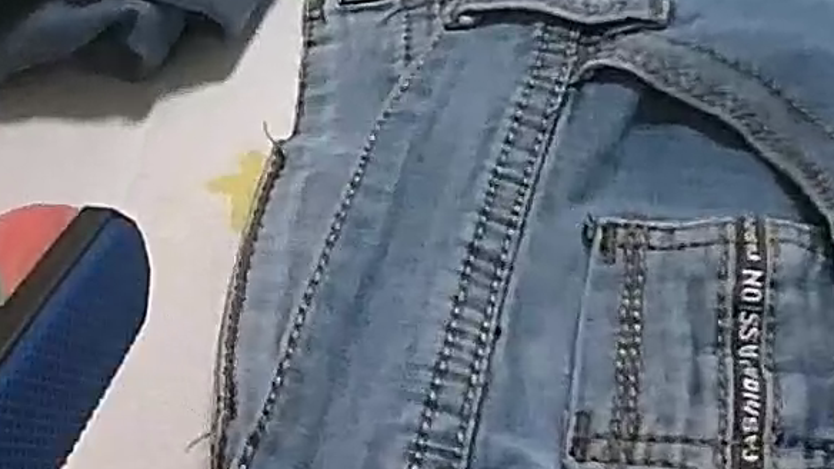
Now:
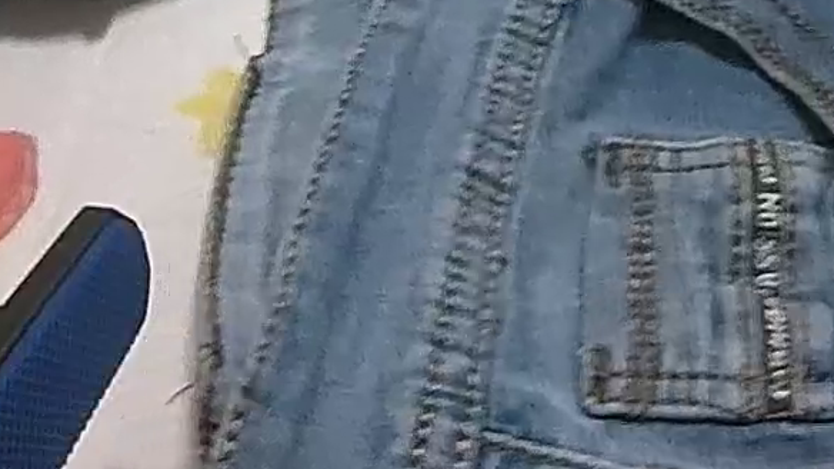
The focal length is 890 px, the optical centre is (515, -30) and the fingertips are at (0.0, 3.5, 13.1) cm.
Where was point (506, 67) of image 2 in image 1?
[510, 152]
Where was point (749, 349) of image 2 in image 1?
[724, 415]
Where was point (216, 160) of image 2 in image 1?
[241, 235]
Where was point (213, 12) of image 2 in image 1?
[246, 97]
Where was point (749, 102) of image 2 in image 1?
[741, 182]
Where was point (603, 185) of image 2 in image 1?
[597, 261]
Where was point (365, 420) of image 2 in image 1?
out of view
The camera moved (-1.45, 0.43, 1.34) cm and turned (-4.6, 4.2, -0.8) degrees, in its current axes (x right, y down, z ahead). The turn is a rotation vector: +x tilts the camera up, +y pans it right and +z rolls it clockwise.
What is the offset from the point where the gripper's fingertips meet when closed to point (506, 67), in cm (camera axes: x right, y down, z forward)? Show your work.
Match in image 1: (510, 152)
Lens distortion: small
With the camera's turn undone = (510, 152) rotated by (4.6, -4.2, 0.8) degrees = (443, 78)
Parallax in x = 443 - 506 = -63 px
Pixels from centre = 443 - 515 = -72 px
Depth = (focal length · move right - pixels from centre · move ahead) / parallax = (890 · (-1.45) - (-72) · 1.34) / (-63) = (-1290.5 - (-96.48)) / (-63) = -1194.02 / (-63) = 19.0 cm
Right of the camera = (x - centre x) · depth / focal length = (506 - 515) · 19.0 / 890 = -0.2 cm
Down from the camera = (y - centre y) · depth / focal length = (67 - (-30)) · 19.0 / 890 = 2.1 cm
From the fingertips = (right, down, depth) - fingertips = (-0.2, 2.1, 19.0) - (0.0, 3.5, 13.1) = (-0.2, -1.4, 5.9) cm
Between the fingers? no
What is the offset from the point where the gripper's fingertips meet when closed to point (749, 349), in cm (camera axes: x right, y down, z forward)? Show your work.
Match in image 1: (724, 415)
Lens distortion: large, but it mostly cancels out here
With the camera's turn undone = (724, 415) rotated by (4.6, -4.2, 0.8) degrees = (645, 326)
Parallax in x = 645 - 749 = -104 px
Pixels from centre = 645 - 515 = 130 px
Depth = (focal length · move right - pixels from centre · move ahead) / parallax = (890 · (-1.45) - 130 · 1.34) / (-104) = (-1290.5 - 174.2) / (-104) = -1464.7 / (-104) = 14.1 cm
Right of the camera ≈ 4.0 cm
Down from the camera ≈ 6.5 cm
From the fingertips = (right, down, depth) - fingertips = (4.0, 6.5, 14.1) - (0.0, 3.5, 13.1) = (4.0, 3.0, 1.0) cm
Between the fingers? no
